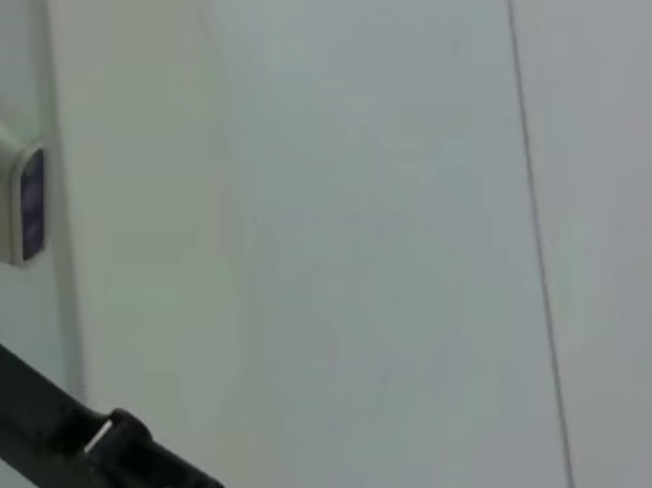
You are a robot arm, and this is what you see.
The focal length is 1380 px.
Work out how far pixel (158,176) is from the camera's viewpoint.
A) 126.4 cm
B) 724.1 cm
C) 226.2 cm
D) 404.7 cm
A
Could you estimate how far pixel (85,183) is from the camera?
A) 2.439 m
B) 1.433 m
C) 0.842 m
B
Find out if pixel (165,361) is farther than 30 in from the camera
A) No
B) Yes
B
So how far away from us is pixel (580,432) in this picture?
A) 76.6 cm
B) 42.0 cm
A
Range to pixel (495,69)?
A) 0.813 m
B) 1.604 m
A
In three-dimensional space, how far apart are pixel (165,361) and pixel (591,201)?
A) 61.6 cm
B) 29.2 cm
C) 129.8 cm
A
